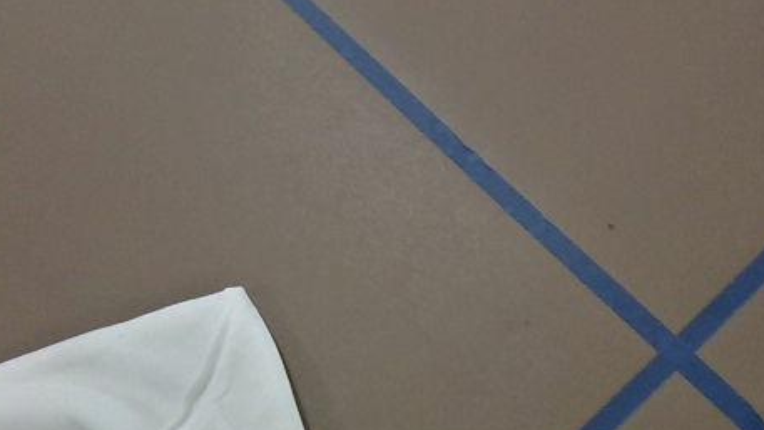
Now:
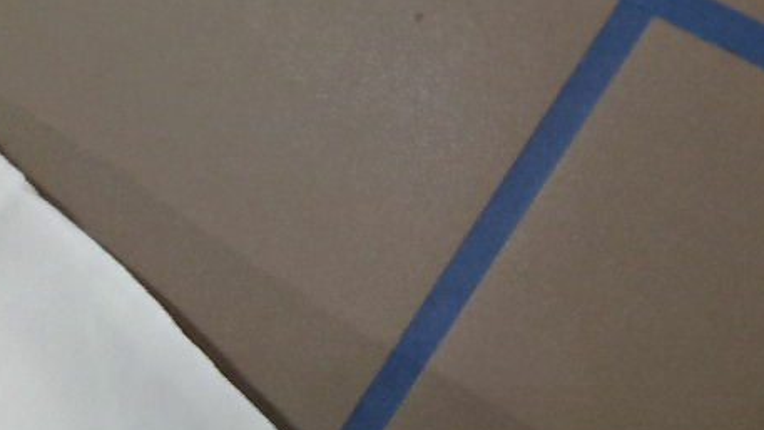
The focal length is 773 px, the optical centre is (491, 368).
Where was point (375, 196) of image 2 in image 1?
out of view
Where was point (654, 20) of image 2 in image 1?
[676, 373]
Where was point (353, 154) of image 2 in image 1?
[463, 400]
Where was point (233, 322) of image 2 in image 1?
out of view
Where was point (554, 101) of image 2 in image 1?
[603, 405]
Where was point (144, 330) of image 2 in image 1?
out of view
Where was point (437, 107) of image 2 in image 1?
[526, 386]
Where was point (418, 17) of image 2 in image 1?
[526, 322]
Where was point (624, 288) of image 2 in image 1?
out of view
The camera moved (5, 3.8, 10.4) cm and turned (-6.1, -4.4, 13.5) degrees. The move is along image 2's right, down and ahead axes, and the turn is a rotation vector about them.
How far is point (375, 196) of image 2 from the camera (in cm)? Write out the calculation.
Same point in image 1: out of view, so can't triangulate
Estimated depth ~ 21.0 cm
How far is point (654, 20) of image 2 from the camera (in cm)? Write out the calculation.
Same point in image 1: (676, 373)
Lens distortion: small
Corrected for the turn = (676, 373) rotated by (6.1, 4.4, -13.5) degrees = (727, 239)
Disparity in y = 239 - 20 = 219 px
Pixels from centre = 239 - 368 = -129 px
Depth = (focal length * move down - pixels from centre * move ahead) / disparity = (773 * 3.8 - (-129) * 10.4) / 219 = (2937.4 - (-1341.6)) / 219 = 4279 / 219 = 19.5 cm
